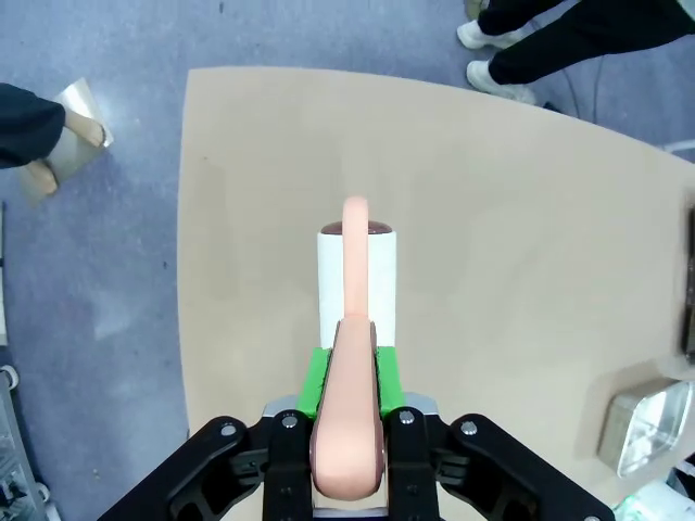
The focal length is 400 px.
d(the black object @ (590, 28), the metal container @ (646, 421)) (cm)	87.2
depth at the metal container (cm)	47.7
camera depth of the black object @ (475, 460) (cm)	10.2
